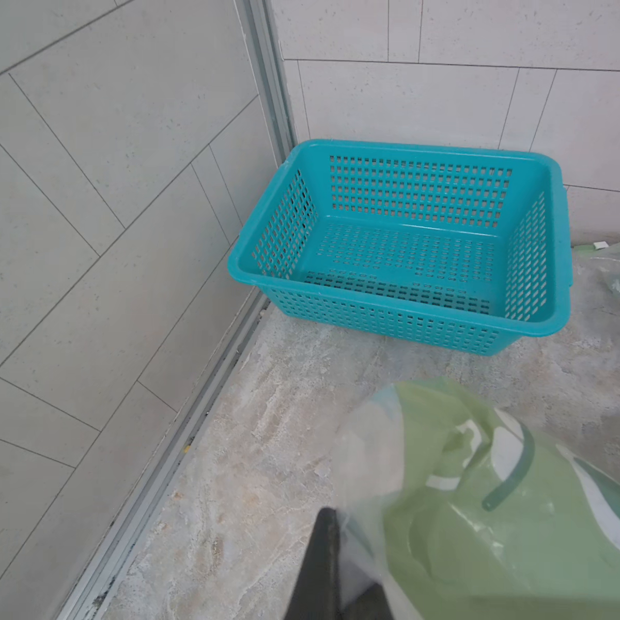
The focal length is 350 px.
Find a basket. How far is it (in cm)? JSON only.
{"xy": [406, 242], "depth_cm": 51.1}
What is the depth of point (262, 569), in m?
0.315
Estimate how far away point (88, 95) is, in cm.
26.9
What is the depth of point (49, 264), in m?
0.272
